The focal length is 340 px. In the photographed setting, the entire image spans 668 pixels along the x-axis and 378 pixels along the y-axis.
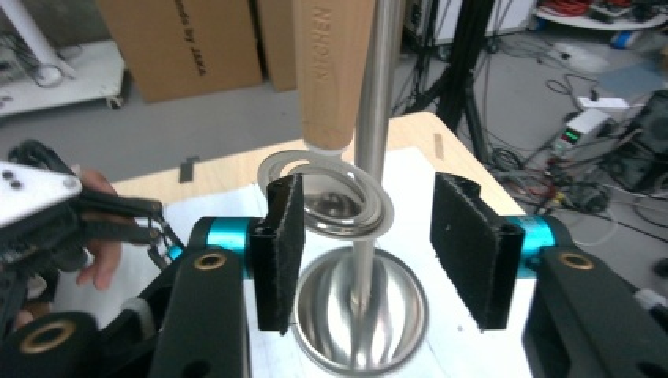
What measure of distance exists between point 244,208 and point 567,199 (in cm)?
133.4

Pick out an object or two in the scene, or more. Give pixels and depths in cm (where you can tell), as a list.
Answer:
- ring [339, 196]
- pole [377, 118]: 17.7 cm

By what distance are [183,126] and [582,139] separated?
69.60 inches

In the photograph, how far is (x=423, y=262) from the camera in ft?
1.335

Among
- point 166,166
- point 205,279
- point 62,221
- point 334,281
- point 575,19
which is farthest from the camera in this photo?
point 575,19

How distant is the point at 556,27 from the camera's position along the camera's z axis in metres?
2.422

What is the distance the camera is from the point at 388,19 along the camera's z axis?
0.141 meters

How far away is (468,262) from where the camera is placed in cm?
8.5

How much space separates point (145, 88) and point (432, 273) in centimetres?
181.1

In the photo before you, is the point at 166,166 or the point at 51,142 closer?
the point at 166,166

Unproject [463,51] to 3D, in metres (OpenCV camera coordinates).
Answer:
(0.444, -0.468, 1.160)

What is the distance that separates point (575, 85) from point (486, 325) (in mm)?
2343

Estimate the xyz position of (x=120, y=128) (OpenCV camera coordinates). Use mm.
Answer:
(-1042, -295, 1665)

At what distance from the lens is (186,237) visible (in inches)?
17.14

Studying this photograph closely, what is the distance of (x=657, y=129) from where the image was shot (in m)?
1.205

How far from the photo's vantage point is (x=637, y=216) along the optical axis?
1.283 m

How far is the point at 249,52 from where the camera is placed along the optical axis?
69.15 inches

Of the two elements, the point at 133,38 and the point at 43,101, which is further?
the point at 43,101
